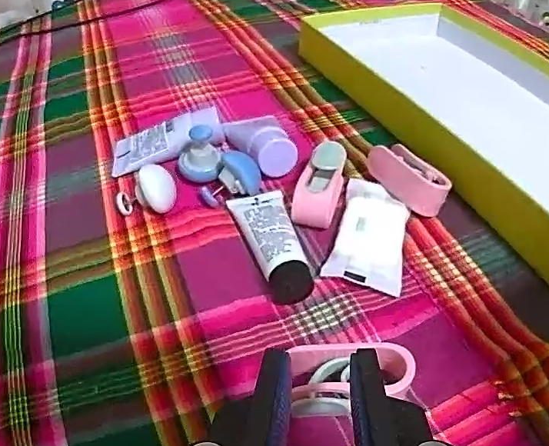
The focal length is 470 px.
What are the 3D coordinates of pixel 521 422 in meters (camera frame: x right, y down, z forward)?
(0.094, 0.078, 0.154)

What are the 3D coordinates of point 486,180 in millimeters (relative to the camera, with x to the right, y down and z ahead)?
(105, -22, 220)

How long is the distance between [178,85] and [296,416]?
264 millimetres

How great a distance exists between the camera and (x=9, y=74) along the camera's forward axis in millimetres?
399

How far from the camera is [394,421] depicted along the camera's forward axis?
0.283 feet

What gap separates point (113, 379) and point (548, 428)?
0.577 ft

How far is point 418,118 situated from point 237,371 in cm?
17.0

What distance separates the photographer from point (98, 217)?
0.248m

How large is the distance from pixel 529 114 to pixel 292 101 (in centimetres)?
17.7

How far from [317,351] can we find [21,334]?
137 mm

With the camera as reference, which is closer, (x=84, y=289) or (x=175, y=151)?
(x=84, y=289)

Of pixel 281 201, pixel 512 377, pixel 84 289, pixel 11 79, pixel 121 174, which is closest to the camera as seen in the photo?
pixel 512 377

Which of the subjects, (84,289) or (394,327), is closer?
(394,327)

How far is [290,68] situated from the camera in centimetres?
36.2

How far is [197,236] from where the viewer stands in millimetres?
233

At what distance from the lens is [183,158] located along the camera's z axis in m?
0.259

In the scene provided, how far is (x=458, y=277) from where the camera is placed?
208 mm

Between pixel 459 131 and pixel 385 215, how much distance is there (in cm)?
10.6

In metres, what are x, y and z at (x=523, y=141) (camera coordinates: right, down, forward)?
(0.166, -0.056, 0.285)

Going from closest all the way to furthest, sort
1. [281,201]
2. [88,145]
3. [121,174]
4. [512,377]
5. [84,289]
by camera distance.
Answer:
[512,377], [84,289], [281,201], [121,174], [88,145]

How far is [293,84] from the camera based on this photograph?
0.342 metres

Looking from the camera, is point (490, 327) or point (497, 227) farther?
point (497, 227)

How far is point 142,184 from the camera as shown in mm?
230
